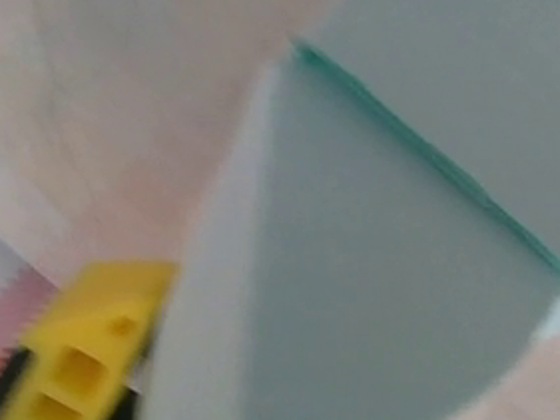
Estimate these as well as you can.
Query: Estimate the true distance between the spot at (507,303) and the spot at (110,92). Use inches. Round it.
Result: approximately 12 inches
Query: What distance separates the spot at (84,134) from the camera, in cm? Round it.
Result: approximately 42 centimeters
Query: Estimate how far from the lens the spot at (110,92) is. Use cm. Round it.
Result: approximately 36 centimeters
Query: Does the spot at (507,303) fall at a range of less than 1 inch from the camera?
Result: no
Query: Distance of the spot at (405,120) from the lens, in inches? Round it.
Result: approximately 3 inches
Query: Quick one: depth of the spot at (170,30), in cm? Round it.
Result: approximately 29 centimeters
